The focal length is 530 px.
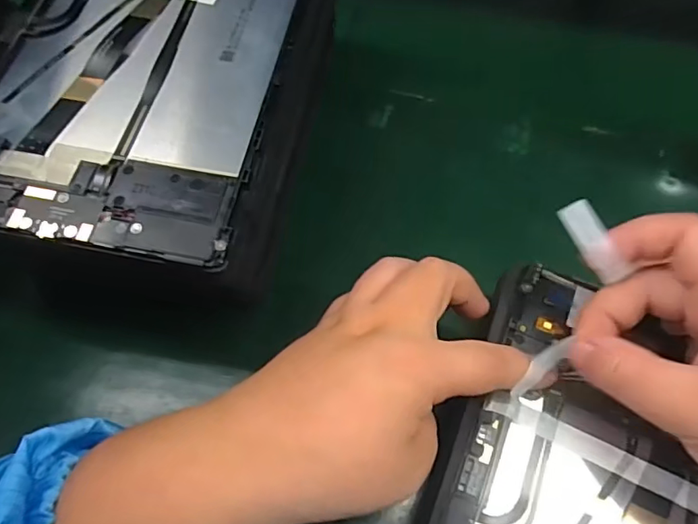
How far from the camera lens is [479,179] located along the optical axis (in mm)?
349

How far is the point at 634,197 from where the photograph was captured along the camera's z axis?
34.7 cm

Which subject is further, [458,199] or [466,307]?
[458,199]

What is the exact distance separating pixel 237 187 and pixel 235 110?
0.142 feet

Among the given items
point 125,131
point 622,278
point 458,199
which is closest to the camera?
point 622,278

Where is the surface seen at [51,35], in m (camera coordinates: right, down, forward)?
(-0.156, -0.119, 0.261)

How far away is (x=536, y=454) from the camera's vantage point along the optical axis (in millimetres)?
225

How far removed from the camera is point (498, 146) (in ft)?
1.200

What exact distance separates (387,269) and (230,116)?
10.1 centimetres

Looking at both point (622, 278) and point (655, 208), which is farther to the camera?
point (655, 208)

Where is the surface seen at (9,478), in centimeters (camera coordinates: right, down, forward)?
(-11.6, 7.3, 17.5)

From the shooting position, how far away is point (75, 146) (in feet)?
0.734

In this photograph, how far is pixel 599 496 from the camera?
21.9 centimetres

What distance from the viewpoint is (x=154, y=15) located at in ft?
0.884

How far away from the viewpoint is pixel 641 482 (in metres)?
0.221

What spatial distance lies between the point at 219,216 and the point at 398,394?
100mm

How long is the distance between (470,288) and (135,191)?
0.153 meters

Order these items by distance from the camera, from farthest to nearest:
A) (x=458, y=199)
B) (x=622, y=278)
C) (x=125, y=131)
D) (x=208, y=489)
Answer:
1. (x=458, y=199)
2. (x=125, y=131)
3. (x=622, y=278)
4. (x=208, y=489)

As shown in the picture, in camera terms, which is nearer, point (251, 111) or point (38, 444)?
point (38, 444)

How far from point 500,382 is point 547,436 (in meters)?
0.038

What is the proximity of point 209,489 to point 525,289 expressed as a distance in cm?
16.6

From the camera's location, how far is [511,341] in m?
0.246

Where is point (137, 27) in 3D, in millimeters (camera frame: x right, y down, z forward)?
(-111, -123, 265)
